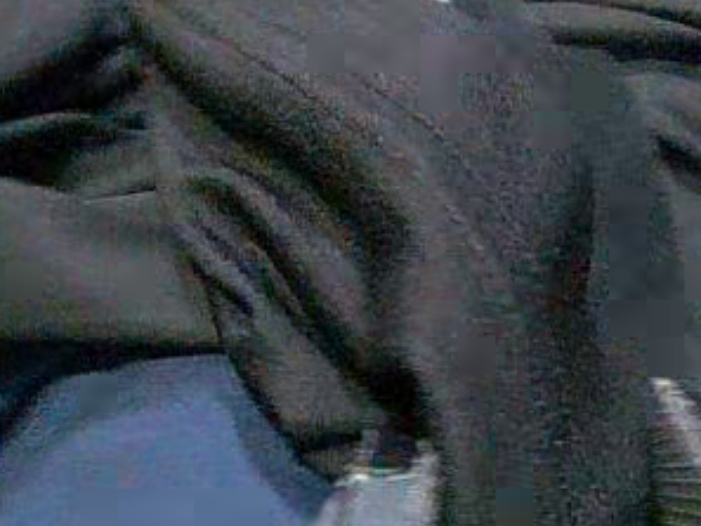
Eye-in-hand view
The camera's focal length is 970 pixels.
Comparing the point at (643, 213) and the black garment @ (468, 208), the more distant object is the point at (643, 213).
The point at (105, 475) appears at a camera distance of 131 millimeters.
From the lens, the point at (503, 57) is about 117 millimeters away.
